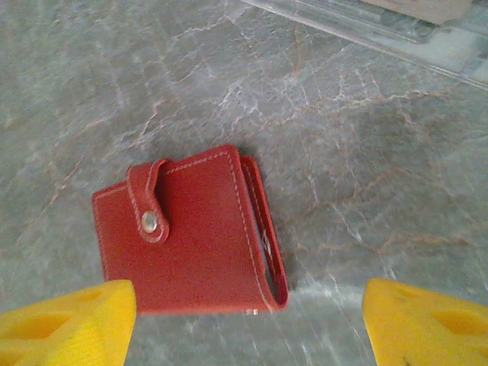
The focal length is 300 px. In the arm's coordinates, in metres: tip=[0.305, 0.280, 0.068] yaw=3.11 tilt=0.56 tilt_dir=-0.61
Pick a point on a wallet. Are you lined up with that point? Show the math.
Wallet: pixel (185, 230)
Spot straight below the gripper: (297, 242)
Gap right in the image ≈ -0.050 m
Gap up in the image ≈ 0.002 m
Image right, in the arm's axes = (cos(yaw), sin(yaw)) = (cos(3.11), sin(3.11)) = (-1.000, 0.032)
Image up, in the arm's axes = (-sin(yaw), cos(yaw)) = (-0.032, -1.000)
Move = gap right × image right + gap up × image up = -0.050 × (-1.000, 0.032) + 0.002 × (-0.032, -1.000) = (0.050, -0.004) m
Target = tip + move = (0.305, 0.280) + (0.050, -0.004) = (0.355, 0.276) m
Length of the move = √(0.050² + (-0.004)²) = 0.050 m
Lined up (within 0.02 m)? 0.050 ≥ 0.02, so no
